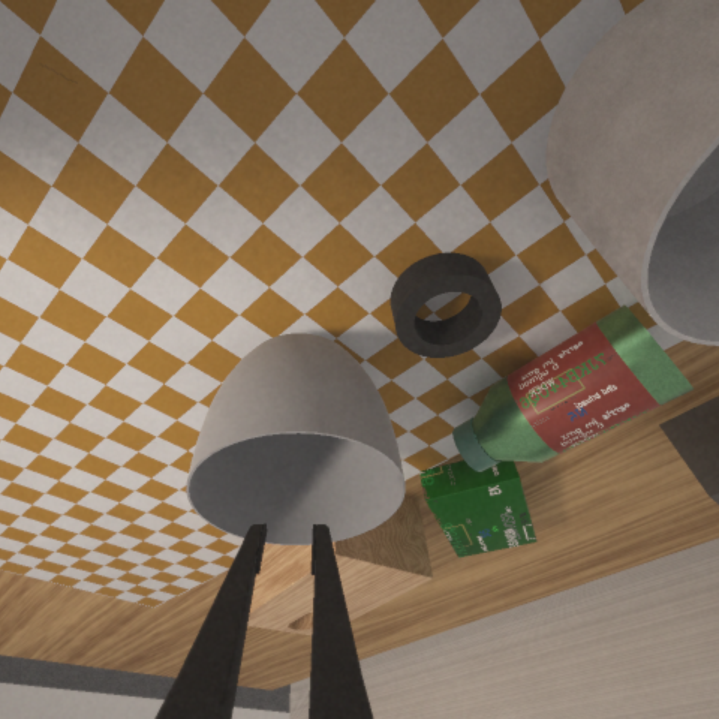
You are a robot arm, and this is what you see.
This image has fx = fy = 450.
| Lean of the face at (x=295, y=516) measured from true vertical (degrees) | 2° |
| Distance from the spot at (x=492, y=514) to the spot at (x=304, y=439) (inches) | 6 in |
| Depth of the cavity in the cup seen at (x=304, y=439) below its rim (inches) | 3 in |
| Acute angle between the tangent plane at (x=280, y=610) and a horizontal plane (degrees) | 0° |
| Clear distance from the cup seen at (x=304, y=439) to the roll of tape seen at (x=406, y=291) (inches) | 1 in |
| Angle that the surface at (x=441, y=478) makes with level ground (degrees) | 90° |
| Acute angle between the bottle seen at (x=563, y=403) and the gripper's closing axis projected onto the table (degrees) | 48° |
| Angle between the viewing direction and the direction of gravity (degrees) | 44° |
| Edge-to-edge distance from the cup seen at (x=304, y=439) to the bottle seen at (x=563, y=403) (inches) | 2 in |
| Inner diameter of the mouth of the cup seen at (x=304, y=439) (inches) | 4 in |
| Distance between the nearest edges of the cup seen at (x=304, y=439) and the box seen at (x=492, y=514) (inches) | 3 in |
